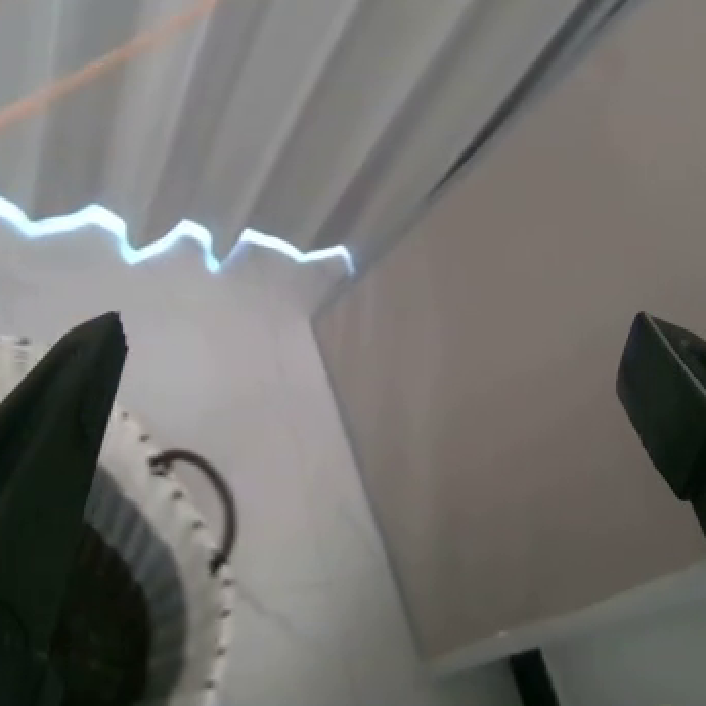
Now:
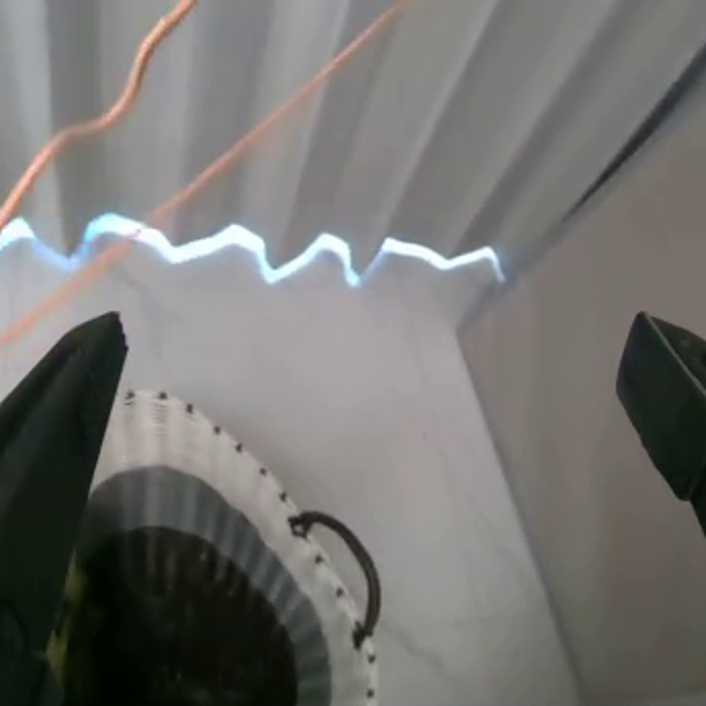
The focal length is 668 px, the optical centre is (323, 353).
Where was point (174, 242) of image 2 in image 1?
[32, 217]
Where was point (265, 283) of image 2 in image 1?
[125, 264]
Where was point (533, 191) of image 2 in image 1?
[382, 193]
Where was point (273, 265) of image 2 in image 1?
[134, 246]
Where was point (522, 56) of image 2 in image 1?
[374, 64]
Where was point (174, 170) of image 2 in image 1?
[36, 141]
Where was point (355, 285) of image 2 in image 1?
[215, 272]
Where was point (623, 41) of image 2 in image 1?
[460, 62]
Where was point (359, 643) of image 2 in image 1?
[215, 570]
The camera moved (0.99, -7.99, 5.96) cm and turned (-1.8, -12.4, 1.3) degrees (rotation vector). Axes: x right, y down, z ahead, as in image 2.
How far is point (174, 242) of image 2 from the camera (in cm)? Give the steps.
In image 1: (32, 217)
Lens distortion: small
With the camera's turn undone = (32, 217) rotated by (1.8, 12.4, -1.3) degrees = (187, 209)
Disparity in y = 209 - 242 = -33 px
Pixels from centre = 209 - 353 = -144 px
Depth = (focal length * move down - pixels from centre * move ahead) / disparity = (668 * (-7.99) - (-144) * 5.96) / (-33) = (-5337.32 - (-858.24)) / (-33) = -4479.08 / (-33) = 135.7 cm
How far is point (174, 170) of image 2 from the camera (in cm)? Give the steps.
In image 1: (36, 141)
Lens distortion: small
With the camera's turn undone = (36, 141) rotated by (1.8, 12.4, -1.3) degrees = (188, 137)
Disparity in y = 137 - 170 = -33 px
Pixels from centre = 137 - 353 = -216 px
Depth = (focal length * move down - pixels from centre * move ahead) / disparity = (668 * (-7.99) - (-216) * 5.96) / (-33) = (-5337.32 - (-1287.36)) / (-33) = -4049.96 / (-33) = 122.7 cm
